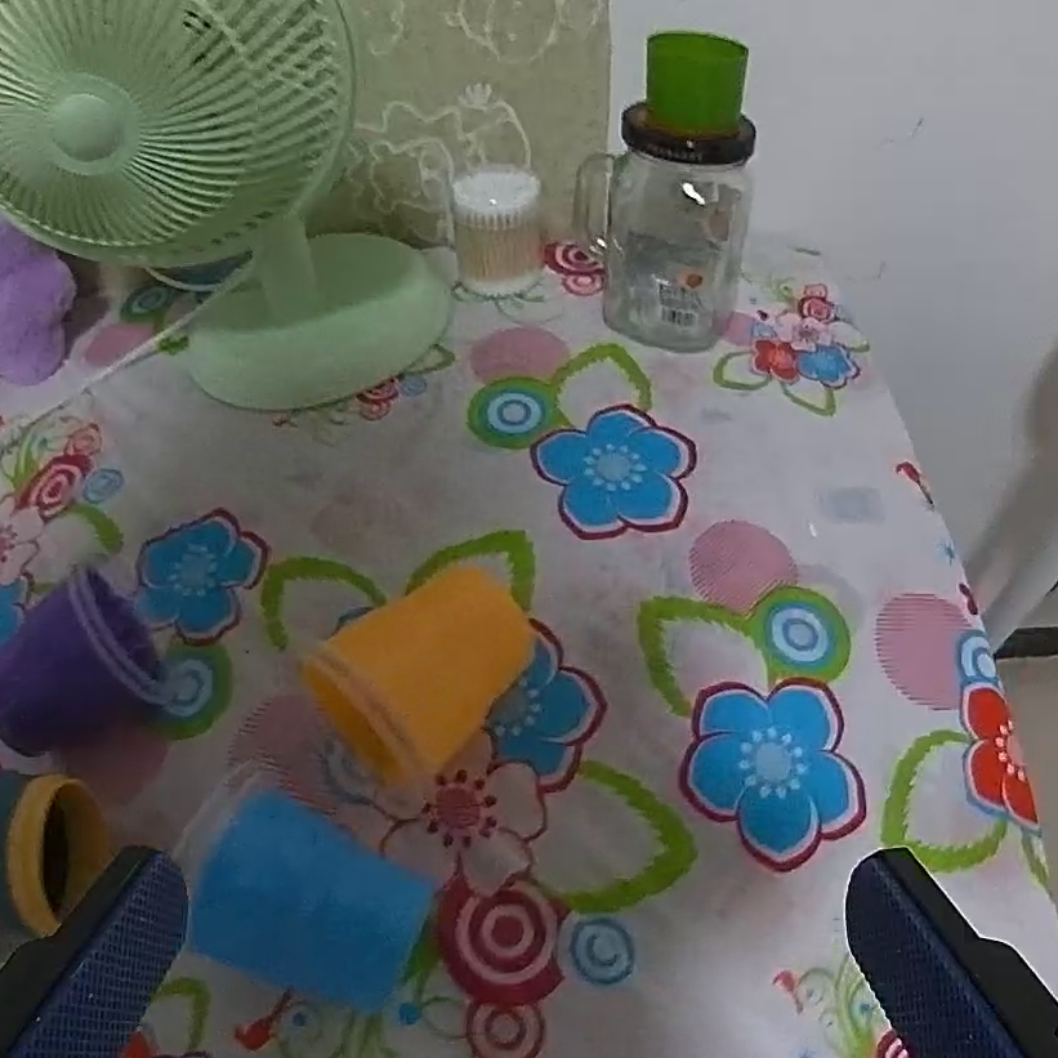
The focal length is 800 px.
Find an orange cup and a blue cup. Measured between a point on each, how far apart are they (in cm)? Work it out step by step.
Orange cup: at (427, 688), depth ≈ 27.4 cm
Blue cup: at (311, 907), depth ≈ 23.6 cm
Gap across the image ≈ 7.6 cm
Depth gap = 27.4 - 23.6 = 3.8 cm
Straight-line distance = sqrt(gap across the image^2 + depth gap^2) = sqrt(7.6^2 + 3.8^2) = 8.5 cm
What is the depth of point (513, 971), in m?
0.277
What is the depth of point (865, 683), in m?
0.334
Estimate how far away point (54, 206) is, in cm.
28.3
